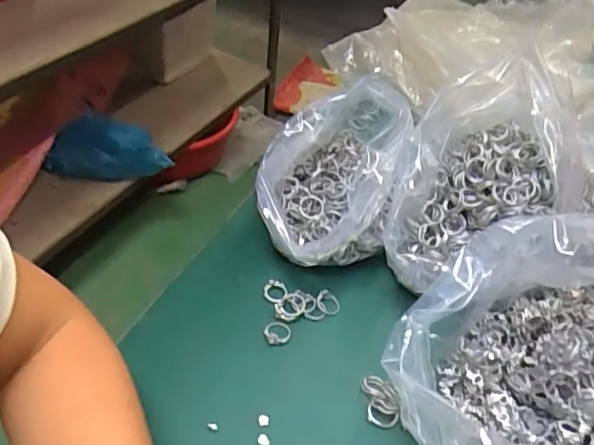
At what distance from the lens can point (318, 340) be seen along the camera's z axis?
0.454 metres

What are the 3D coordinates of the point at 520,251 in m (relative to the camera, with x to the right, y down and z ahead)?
(0.151, 0.020, 0.375)

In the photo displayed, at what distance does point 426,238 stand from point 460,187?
0.059 m

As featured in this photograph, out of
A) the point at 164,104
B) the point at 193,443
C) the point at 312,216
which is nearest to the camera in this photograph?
the point at 193,443

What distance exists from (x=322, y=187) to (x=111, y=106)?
115.9cm

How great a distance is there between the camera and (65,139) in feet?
4.200

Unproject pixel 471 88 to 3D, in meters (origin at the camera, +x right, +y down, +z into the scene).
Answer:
(0.153, -0.118, 0.490)

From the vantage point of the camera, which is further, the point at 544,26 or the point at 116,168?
the point at 116,168

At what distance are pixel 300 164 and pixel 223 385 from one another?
210mm

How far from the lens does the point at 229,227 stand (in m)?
0.514

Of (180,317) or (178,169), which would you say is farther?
(178,169)

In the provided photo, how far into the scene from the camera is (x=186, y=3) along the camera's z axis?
1108 millimetres

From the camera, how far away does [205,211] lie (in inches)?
57.18

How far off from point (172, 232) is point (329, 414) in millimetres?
1145

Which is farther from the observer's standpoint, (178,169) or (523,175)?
(178,169)

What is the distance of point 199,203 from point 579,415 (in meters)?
1.216

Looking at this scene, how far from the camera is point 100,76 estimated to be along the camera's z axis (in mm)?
1495

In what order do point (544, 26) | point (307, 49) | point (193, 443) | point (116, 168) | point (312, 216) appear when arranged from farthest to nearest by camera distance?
point (307, 49), point (116, 168), point (544, 26), point (312, 216), point (193, 443)

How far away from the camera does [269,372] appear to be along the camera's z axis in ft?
1.379

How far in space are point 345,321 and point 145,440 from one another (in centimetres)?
21.1

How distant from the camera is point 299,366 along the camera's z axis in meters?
0.430

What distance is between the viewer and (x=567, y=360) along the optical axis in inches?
13.48

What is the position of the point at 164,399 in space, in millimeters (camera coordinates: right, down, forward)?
(-94, 125, 392)
